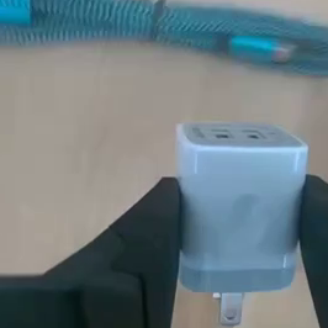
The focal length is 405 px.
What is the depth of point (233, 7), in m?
0.174
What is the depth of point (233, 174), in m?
0.094
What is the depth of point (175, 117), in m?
0.180
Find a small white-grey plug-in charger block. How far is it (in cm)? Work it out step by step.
Location: (243, 214)
Edge pixels: (184, 223), (297, 223)
Span in pixels = 297 - 184 = 113 px
Actual span ≈ 2.7 cm
Depth = focal length * actual span / span in pixels = 405 * 2.7 / 113 = 9.7 cm
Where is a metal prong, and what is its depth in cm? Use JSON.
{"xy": [227, 311], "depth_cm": 10.7}
